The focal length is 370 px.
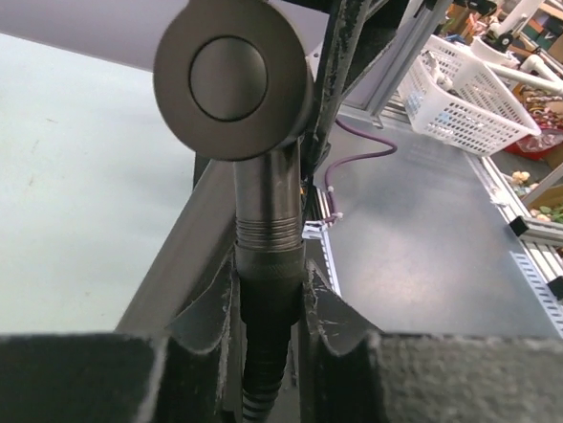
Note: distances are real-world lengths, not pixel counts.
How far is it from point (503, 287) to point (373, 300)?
0.232 metres

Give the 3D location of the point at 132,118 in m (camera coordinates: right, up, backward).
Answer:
(-0.198, 0.124, -0.496)

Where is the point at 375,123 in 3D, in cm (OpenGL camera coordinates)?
(18.0, 16.8, -72.5)

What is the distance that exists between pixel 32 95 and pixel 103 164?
142 millimetres

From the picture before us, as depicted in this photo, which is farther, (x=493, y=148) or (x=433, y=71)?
(x=433, y=71)

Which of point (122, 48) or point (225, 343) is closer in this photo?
point (225, 343)

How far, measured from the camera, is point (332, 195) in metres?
0.518

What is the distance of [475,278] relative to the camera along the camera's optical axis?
52.2cm

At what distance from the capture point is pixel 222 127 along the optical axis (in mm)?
72

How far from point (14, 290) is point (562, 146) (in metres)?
3.695

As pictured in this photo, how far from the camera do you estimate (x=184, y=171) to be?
0.464 metres

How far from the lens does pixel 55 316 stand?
11.85 inches

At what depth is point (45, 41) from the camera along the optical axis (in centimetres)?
57.5

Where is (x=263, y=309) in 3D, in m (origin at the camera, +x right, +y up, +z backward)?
(-0.006, -0.031, -0.117)

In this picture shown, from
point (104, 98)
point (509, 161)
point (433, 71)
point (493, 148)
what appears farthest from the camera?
point (509, 161)

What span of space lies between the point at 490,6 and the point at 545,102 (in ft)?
7.257

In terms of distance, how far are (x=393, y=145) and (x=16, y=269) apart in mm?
594

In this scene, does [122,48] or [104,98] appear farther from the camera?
[122,48]

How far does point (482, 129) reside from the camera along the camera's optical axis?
29.03 inches

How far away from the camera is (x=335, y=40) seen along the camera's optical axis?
9.1 cm

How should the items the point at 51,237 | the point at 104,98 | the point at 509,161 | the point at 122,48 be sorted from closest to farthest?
the point at 51,237
the point at 104,98
the point at 122,48
the point at 509,161

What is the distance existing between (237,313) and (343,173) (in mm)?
489

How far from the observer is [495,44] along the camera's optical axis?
116.6cm
